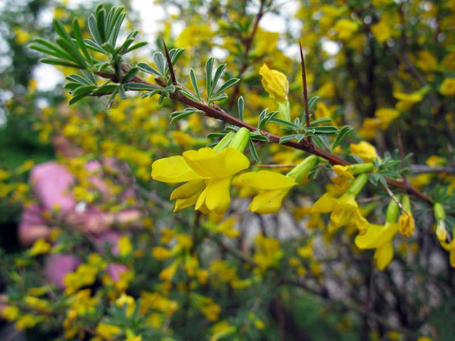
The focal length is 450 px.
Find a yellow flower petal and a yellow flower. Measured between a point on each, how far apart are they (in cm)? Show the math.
Yellow flower petal: at (216, 162), depth ≈ 12.9 cm
Yellow flower: at (201, 177), depth ≈ 13.8 cm
Offset across the image ≈ 0.7 cm
Depth offset = 13.8 - 12.9 = 0.9 cm
Straight-line distance = √(offset across the image² + depth offset²) = √(0.7² + 0.9²) = 1.1 cm
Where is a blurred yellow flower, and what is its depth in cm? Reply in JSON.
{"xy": [274, 83], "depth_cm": 16.6}
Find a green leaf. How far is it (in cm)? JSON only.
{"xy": [81, 41], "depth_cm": 12.2}
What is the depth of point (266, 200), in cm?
15.2
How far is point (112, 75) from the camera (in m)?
0.130
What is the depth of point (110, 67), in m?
0.130
